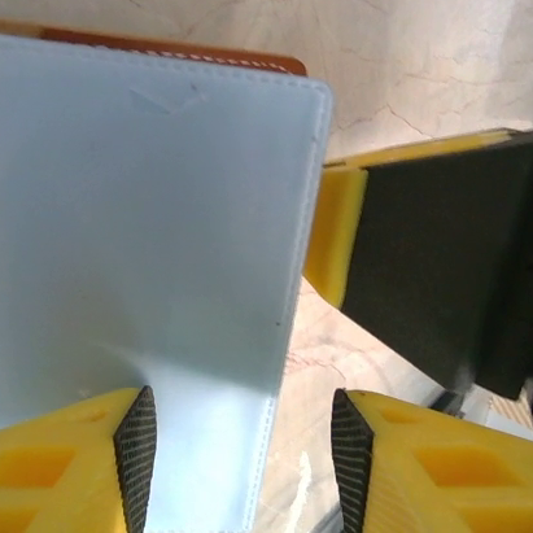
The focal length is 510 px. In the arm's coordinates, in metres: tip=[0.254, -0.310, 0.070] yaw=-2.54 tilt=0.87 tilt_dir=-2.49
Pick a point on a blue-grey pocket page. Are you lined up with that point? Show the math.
Blue-grey pocket page: at (118, 248)
Going straight down, the gripper lands at: (201, 389)
Error right in the picture: about -0.010 m
Error up in the picture: about 0.032 m
Picture right, in the arm's axes = (cos(yaw), sin(yaw)) = (cos(-2.54), sin(-2.54)) = (-0.824, -0.566)
Picture up, in the arm's axes = (-sin(yaw), cos(yaw)) = (0.566, -0.824)
Move = error right * picture right + error up * picture up = -0.010 * (-0.824, -0.566) + 0.032 * (0.566, -0.824) = (0.026, -0.021) m
New position = tip + move = (0.254, -0.310) + (0.026, -0.021) = (0.280, -0.331) m
Distance to move = sqrt(0.026^2 + (-0.021)^2) = 0.033 m
Lined up (within 0.02 m)? 0.033 >= 0.02, so no
